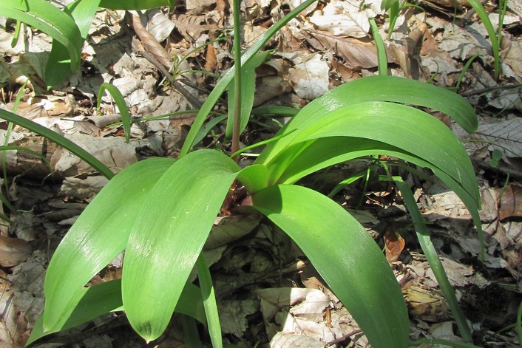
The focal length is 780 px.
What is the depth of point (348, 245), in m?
0.680
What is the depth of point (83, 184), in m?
0.869
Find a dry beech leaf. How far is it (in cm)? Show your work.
Pixel: (426, 304)
Edge pixels: (405, 292), (449, 317)
Apparent span = sqrt((449 - 405)^2 + (317 - 292)^2) = 51 px
Physical span: about 5.2 cm
Depth = focal length * physical span / apparent span = 780 * 5.2 / 51 = 79.5 cm
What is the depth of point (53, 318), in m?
0.651
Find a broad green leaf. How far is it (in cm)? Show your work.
Pixel: (372, 94)
Edge pixels: (259, 155), (461, 96)
Apparent span = sqrt((461 - 259)^2 + (155 - 96)^2) = 210 px
Physical span: about 20.3 cm
Depth = focal length * physical span / apparent span = 780 * 20.3 / 210 = 75.4 cm
